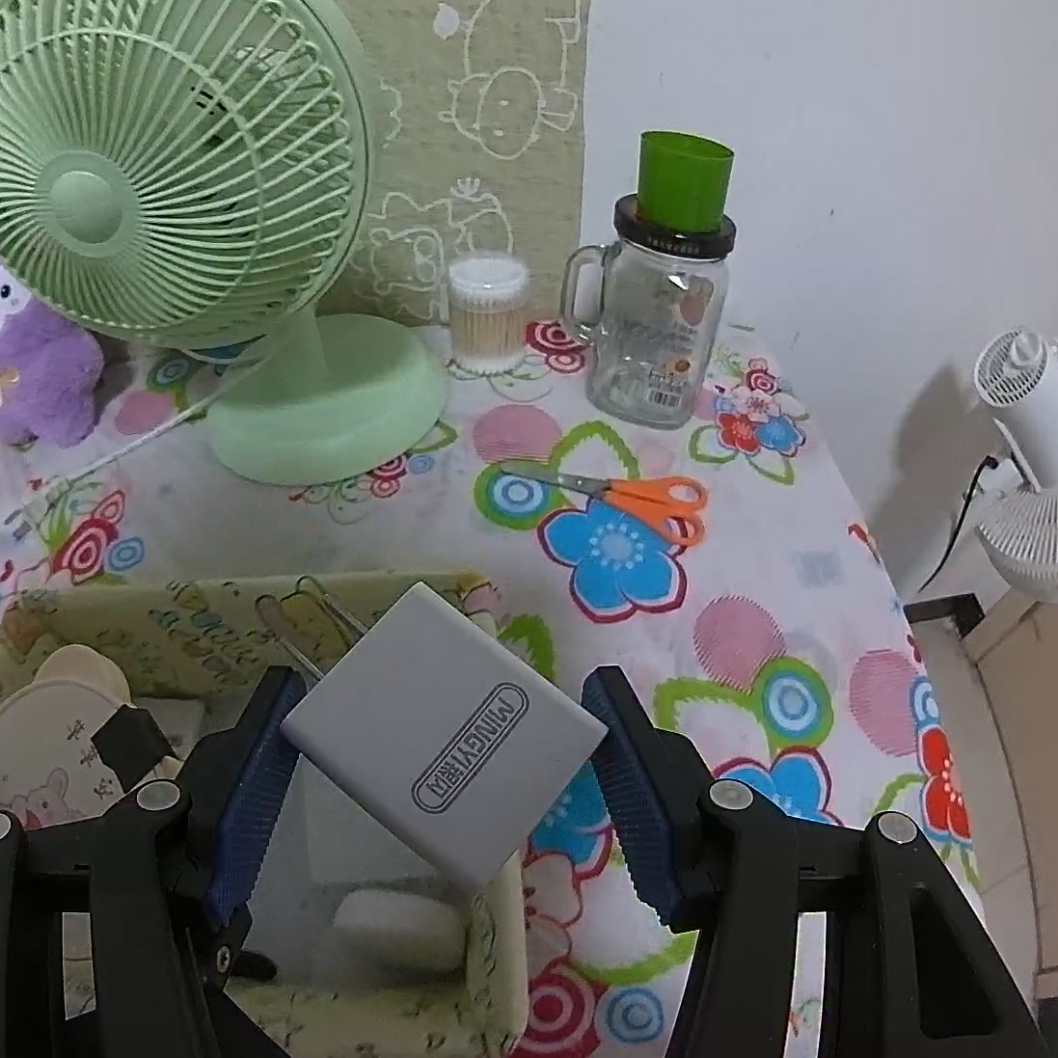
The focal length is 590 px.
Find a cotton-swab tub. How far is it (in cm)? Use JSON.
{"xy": [487, 312], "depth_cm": 38.1}
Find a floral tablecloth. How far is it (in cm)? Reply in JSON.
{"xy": [738, 639], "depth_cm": 27.6}
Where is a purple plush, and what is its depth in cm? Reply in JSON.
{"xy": [25, 349], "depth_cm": 35.0}
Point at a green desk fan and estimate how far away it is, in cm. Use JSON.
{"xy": [179, 187], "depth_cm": 17.5}
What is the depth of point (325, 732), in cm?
9.6
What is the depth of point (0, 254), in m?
0.218
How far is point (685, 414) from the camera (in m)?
0.359
